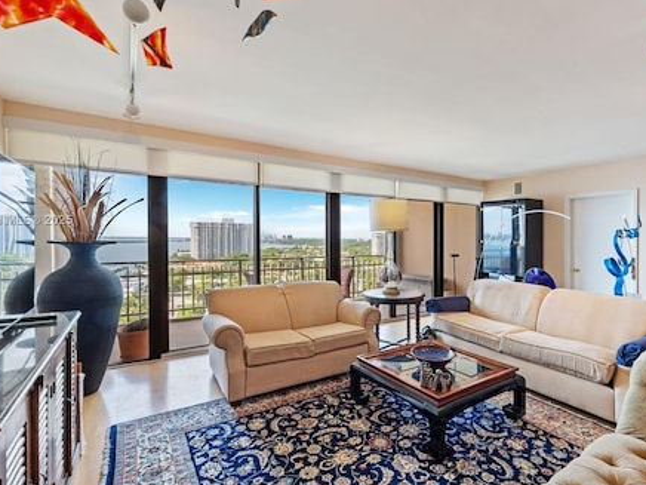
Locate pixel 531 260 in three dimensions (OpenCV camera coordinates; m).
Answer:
(3.17, 0.26, 5.29)

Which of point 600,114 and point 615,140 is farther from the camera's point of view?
point 615,140

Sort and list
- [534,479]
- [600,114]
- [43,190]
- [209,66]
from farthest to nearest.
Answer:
1. [43,190]
2. [600,114]
3. [209,66]
4. [534,479]

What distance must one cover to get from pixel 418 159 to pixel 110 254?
12.0 feet

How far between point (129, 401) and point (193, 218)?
5.87ft

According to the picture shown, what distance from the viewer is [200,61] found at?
7.19ft

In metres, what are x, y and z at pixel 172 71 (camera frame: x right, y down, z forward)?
(-0.94, -1.09, 2.37)

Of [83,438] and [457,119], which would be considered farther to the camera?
[457,119]

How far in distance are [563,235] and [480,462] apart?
14.5 ft

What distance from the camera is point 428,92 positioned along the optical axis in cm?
248

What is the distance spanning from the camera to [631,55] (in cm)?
184

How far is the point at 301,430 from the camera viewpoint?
245 centimetres

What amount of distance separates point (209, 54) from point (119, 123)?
1.80m

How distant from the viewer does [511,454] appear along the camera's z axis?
6.81 ft

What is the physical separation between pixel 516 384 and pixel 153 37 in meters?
2.94

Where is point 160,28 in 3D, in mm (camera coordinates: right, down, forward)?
(-781, -1049, 1822)

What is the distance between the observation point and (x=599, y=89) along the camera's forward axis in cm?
231

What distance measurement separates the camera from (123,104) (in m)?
3.05

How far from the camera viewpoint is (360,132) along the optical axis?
138 inches

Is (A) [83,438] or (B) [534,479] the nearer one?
(B) [534,479]

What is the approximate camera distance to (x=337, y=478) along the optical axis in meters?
1.98

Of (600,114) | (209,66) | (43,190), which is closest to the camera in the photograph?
(209,66)

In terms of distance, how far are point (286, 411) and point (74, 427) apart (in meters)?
1.22
